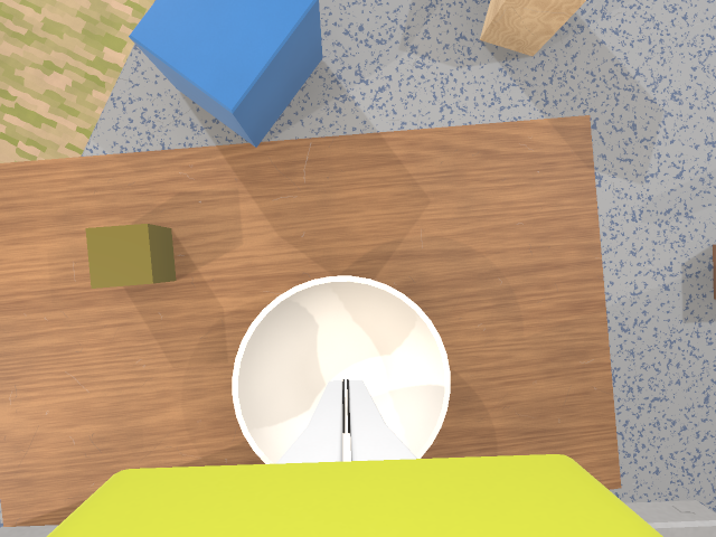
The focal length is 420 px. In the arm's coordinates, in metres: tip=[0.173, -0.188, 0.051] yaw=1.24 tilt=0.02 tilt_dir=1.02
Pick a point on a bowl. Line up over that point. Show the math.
Bowl: at (338, 348)
Where the gripper would land: (342, 340)
Error right in the image: about -0.003 m
Error up in the image: about -0.004 m
Image right, in the arm's axes = (cos(yaw), sin(yaw)) = (cos(1.24), sin(1.24)) = (0.325, 0.946)
Image up, in the arm's axes = (-sin(yaw), cos(yaw)) = (-0.946, 0.325)
Move = error right * image right + error up * image up = -0.003 * (0.325, 0.946) + (-0.004) * (-0.946, 0.325) = (0.003, -0.004) m
Goal = tip + move = (0.173, -0.188) + (0.003, -0.004) = (0.176, -0.192) m
Length of the move = sqrt(0.003^2 + (-0.004)^2) = 0.005 m
Lined up before moving (within 0.02 m)? 0.005 < 0.02, so yes
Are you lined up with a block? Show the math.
Block: at (130, 255)
Where the gripper would land: (342, 340)
Error right in the image: about -0.108 m
Error up in the image: about 0.052 m
Image right, in the arm's axes = (cos(yaw), sin(yaw)) = (cos(1.24), sin(1.24)) = (0.325, 0.946)
Image up, in the arm's axes = (-sin(yaw), cos(yaw)) = (-0.946, 0.325)
Move = error right * image right + error up * image up = -0.108 * (0.325, 0.946) + 0.052 * (-0.946, 0.325) = (-0.084, -0.085) m
Goal = tip + move = (0.173, -0.188) + (-0.084, -0.085) = (0.089, -0.273) m
Length of the move = sqrt((-0.084)^2 + (-0.085)^2) = 0.120 m
Lined up (within 0.02 m)? 0.120 >= 0.02, so no
